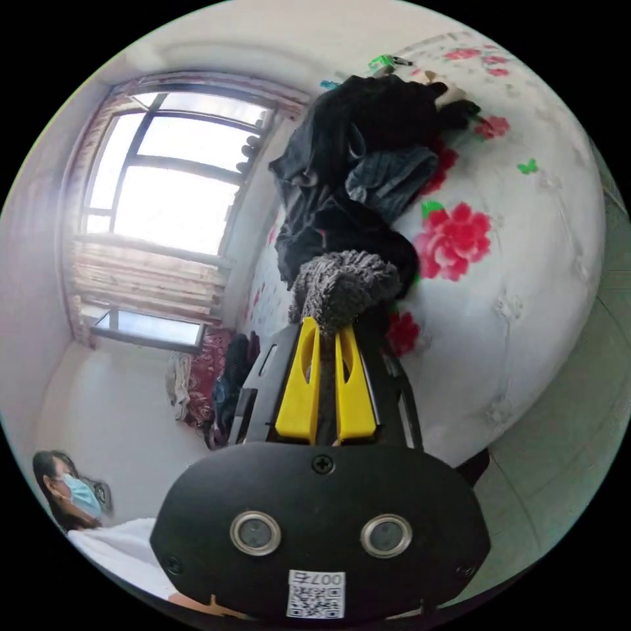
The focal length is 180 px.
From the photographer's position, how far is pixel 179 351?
2094mm

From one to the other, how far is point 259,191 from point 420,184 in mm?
2101

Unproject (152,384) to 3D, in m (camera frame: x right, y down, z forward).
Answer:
(-2.309, 0.901, 1.965)

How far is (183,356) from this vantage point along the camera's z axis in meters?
2.072

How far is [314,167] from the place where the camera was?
1.434ft

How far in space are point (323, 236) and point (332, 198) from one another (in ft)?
0.385

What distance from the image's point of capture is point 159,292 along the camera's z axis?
6.331 feet

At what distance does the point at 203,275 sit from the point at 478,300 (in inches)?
100.13

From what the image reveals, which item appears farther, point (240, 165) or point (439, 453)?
point (240, 165)

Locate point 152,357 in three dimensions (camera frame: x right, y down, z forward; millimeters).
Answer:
(-2514, 571, 2210)

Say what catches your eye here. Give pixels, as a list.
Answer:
- pants [344,285]

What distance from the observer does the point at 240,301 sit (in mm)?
2454

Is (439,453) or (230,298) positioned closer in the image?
(439,453)

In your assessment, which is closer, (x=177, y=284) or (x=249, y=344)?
(x=249, y=344)

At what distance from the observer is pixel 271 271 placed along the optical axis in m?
1.361

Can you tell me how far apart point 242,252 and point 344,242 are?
206.6 cm

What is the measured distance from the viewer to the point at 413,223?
0.351m

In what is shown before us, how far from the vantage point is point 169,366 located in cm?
204.2
